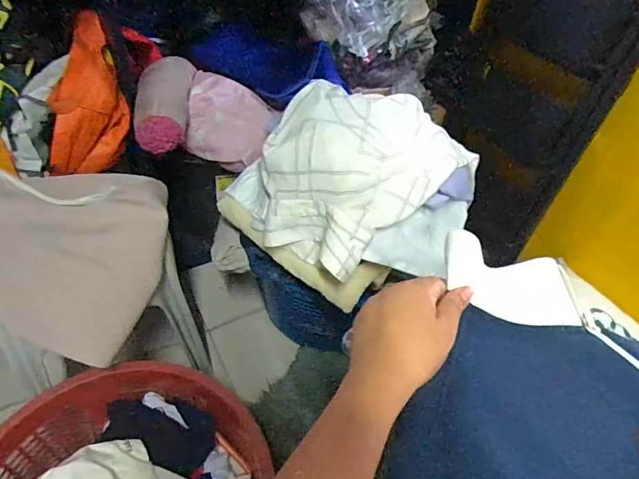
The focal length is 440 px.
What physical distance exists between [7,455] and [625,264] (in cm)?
133.2

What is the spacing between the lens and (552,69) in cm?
107.2

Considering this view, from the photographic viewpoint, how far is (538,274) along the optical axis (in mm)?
381

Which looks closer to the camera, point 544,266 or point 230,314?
point 544,266

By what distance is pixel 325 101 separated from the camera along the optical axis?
28.68 inches

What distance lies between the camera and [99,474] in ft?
2.071

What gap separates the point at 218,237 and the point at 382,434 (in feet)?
2.326

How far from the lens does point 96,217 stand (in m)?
0.725

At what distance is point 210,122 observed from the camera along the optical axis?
96.8 centimetres

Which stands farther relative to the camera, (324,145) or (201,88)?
(201,88)

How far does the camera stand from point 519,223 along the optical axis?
1.263 meters

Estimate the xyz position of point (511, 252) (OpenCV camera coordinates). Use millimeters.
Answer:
(565, 40, 1303)

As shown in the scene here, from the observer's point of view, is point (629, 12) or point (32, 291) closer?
point (32, 291)

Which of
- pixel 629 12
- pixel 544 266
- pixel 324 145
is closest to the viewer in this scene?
pixel 544 266

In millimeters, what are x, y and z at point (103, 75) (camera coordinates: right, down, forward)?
(-422, -321, 868)

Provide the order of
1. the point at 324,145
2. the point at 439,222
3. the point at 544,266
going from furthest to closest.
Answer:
the point at 439,222
the point at 324,145
the point at 544,266

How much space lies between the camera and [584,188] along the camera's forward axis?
1.111 m

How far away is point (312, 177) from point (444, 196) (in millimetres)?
224

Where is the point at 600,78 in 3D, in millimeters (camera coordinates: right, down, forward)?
(631, -362, 995)

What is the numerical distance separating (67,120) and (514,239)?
45.49 inches

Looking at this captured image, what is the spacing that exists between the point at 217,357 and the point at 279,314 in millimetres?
186

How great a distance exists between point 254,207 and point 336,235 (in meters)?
0.209

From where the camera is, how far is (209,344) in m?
1.130
